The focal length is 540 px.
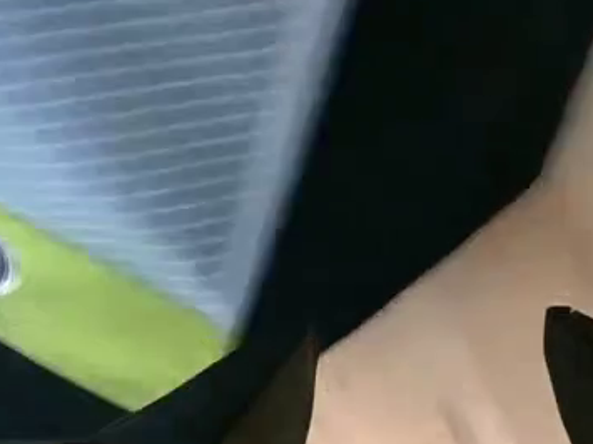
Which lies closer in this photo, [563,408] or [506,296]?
[563,408]

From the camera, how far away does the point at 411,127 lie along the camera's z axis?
13.0 centimetres

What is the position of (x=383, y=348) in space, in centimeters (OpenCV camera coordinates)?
(2.4, 3.5, 14.9)

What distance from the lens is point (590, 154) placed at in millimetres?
111

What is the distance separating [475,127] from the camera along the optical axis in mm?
123

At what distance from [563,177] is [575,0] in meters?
0.038

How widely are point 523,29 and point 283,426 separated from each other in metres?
0.095

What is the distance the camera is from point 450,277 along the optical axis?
13.4cm

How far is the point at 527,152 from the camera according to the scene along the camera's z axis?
11.8 cm

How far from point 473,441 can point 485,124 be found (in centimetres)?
8.5

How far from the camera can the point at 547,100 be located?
0.372ft

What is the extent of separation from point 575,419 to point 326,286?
0.076 meters

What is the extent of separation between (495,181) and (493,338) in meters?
0.040

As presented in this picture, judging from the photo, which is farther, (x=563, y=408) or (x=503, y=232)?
(x=503, y=232)

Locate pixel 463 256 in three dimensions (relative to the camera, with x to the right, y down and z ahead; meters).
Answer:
(0.042, 0.009, 0.131)

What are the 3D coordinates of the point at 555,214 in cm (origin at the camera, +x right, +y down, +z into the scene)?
(6.0, -0.2, 11.7)

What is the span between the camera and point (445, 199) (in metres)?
0.130

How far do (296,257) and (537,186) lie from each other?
0.065 metres

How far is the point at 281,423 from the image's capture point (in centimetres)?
8.0

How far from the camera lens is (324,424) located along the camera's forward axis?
16.5 centimetres

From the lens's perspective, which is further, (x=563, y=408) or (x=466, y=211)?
(x=466, y=211)
